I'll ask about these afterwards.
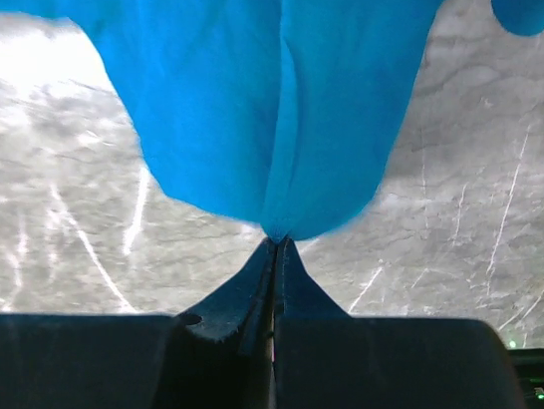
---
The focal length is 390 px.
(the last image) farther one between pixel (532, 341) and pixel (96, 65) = pixel (532, 341)
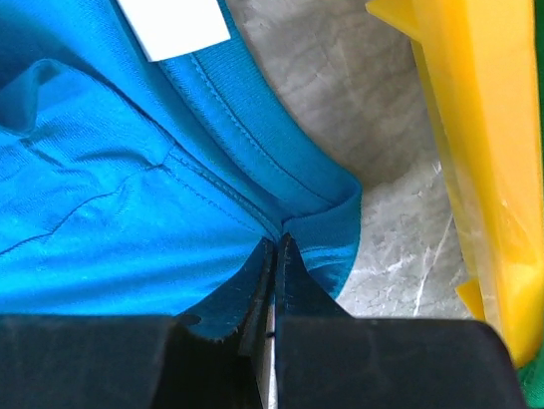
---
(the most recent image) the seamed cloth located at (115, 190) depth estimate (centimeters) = 13.2
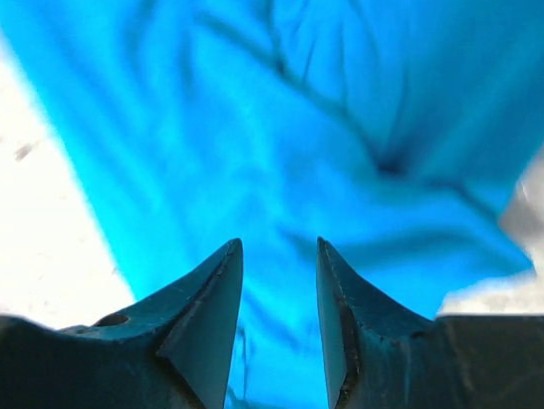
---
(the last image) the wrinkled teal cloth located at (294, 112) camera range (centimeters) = 15.7
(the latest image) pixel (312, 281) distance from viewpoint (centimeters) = 22.8
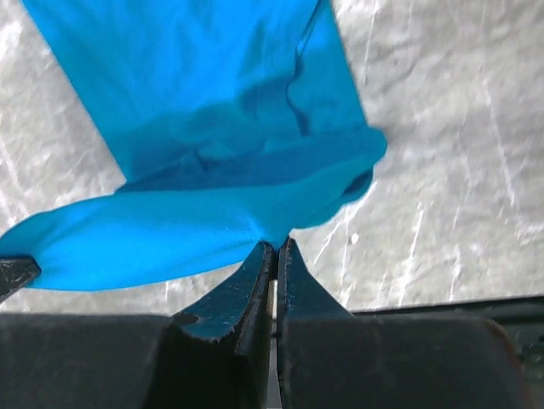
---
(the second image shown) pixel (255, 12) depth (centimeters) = 10.3
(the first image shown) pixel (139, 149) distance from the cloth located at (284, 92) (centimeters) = 6.5
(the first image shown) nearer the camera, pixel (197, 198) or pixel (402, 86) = pixel (402, 86)
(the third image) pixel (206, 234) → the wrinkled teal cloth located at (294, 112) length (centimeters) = 10.8
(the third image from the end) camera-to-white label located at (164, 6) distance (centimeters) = 9.8
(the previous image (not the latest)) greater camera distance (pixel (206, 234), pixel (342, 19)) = pixel (206, 234)
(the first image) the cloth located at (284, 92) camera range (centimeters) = 14.6
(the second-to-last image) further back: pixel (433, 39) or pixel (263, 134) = pixel (263, 134)
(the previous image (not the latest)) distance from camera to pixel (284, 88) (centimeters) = 15.1
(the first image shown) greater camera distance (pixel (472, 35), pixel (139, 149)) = pixel (139, 149)
